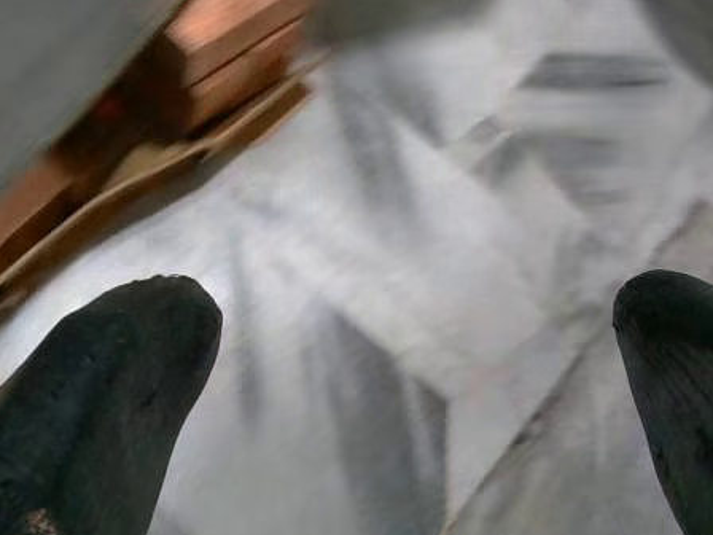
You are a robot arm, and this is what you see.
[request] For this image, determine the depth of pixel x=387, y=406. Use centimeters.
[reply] About 81.9 centimeters.
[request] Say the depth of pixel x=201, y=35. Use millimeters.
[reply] About 696 millimeters.
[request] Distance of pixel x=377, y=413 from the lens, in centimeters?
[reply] About 81.2 centimeters.
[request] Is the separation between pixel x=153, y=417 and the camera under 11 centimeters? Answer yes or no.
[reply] Yes.
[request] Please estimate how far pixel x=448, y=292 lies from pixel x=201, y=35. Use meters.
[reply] About 0.458 meters.
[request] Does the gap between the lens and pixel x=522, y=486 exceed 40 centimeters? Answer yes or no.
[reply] Yes.
